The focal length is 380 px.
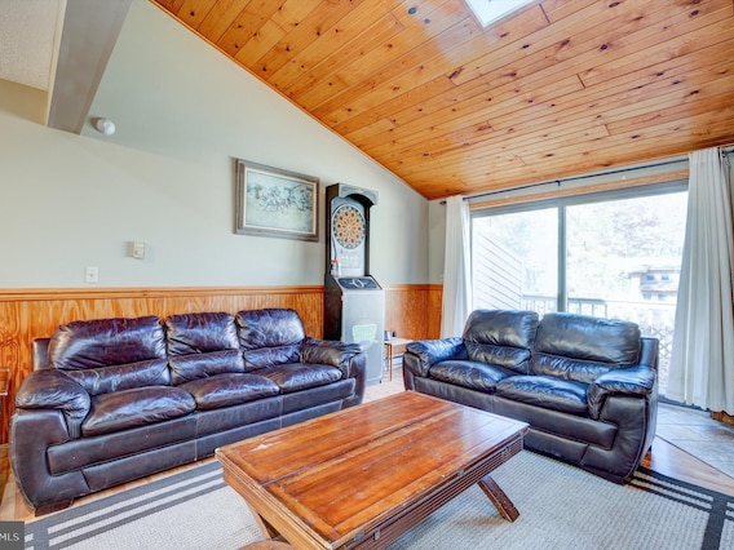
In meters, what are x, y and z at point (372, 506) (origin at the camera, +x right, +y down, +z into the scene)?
(0.02, 0.78, 1.27)

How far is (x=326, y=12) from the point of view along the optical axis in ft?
9.54

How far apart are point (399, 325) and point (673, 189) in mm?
3228

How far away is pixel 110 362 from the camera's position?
8.25 ft

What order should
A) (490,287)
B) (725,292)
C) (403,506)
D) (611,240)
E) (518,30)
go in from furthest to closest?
(490,287)
(611,240)
(725,292)
(518,30)
(403,506)

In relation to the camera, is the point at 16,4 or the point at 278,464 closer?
the point at 278,464

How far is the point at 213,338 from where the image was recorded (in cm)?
302

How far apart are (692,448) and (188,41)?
5171 millimetres

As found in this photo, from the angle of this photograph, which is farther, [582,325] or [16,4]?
[582,325]

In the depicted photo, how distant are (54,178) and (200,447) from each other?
2.18 m

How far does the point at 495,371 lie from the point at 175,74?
3.70 metres

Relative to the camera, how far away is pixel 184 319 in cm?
297

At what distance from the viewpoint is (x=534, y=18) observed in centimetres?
262

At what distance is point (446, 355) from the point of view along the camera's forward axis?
345 cm

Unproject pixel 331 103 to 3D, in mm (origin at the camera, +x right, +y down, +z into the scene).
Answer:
(-383, -1801, 3961)

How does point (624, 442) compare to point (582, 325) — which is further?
point (582, 325)

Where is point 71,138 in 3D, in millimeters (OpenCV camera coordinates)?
(-2195, -1011, 2696)

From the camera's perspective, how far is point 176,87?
322cm

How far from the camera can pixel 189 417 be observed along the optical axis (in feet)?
7.48

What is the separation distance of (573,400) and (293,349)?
7.21 feet

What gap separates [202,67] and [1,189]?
190 centimetres

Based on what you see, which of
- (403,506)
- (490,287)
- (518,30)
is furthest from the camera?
(490,287)

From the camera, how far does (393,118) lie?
3.98 meters
